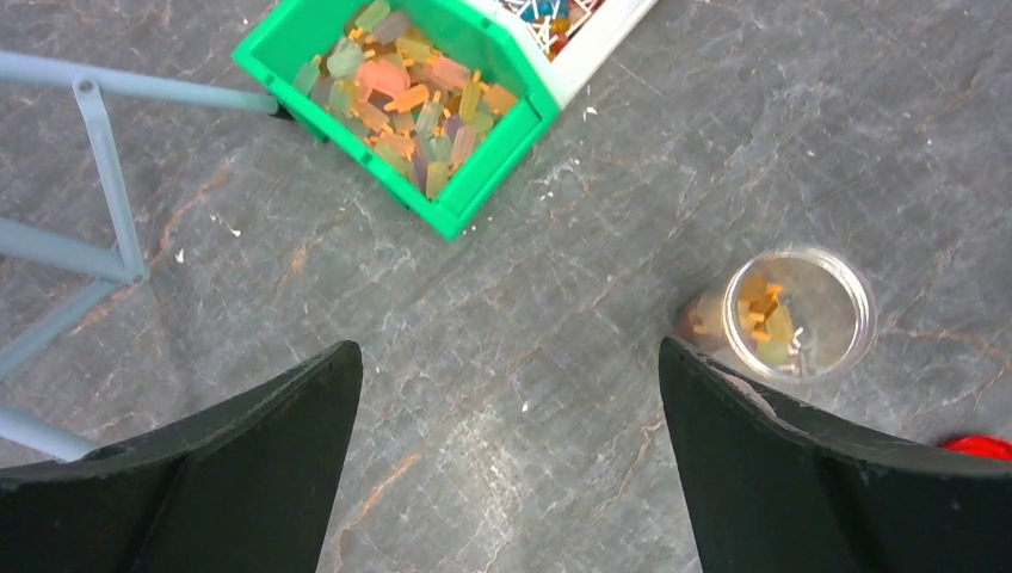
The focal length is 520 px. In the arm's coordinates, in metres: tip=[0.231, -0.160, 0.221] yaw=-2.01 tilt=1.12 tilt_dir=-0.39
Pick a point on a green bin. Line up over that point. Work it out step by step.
Green bin: at (300, 29)
Going straight down, the gripper lands at: (543, 386)
Offset right in the picture ≈ -0.156 m
Offset up in the picture ≈ 0.237 m
Picture right, in the arm's axes = (cos(yaw), sin(yaw)) = (cos(-2.01), sin(-2.01)) = (-0.425, -0.905)
Picture up, in the arm's axes = (-sin(yaw), cos(yaw)) = (0.905, -0.425)
Move = offset right × picture right + offset up × picture up = -0.156 × (-0.425, -0.905) + 0.237 × (0.905, -0.425) = (0.281, 0.040) m
Target = tip + move = (0.231, -0.160) + (0.281, 0.040) = (0.512, -0.120) m
Length of the move = √(0.281² + 0.040²) = 0.284 m
Lined up already (within 0.02 m)? 0.284 ≥ 0.02, so no
